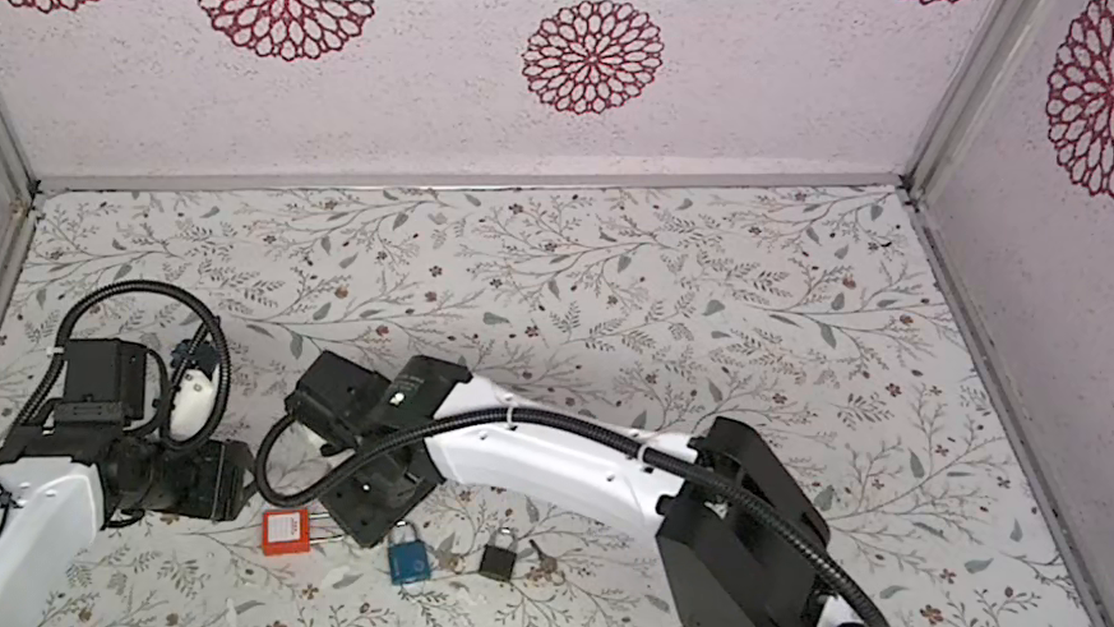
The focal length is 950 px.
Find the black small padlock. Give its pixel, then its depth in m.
(500, 565), 0.915 m
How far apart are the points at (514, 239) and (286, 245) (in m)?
0.28
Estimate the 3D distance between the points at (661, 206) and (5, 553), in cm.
90.8
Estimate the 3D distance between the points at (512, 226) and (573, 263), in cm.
9.4
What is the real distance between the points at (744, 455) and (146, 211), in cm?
87.4
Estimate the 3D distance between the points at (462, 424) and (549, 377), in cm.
43.5
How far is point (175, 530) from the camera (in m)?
0.94
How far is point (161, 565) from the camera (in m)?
0.91
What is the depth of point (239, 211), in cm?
121.1
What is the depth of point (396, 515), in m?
0.82
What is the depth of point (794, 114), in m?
1.22
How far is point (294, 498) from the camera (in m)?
0.70
